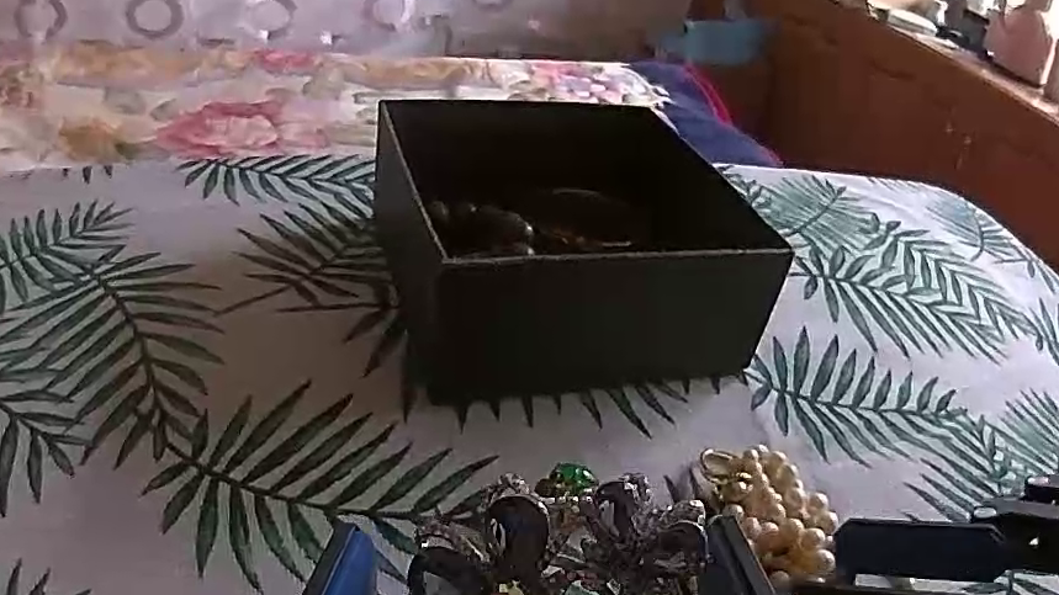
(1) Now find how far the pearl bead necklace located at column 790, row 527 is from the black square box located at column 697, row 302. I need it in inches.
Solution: 3.3
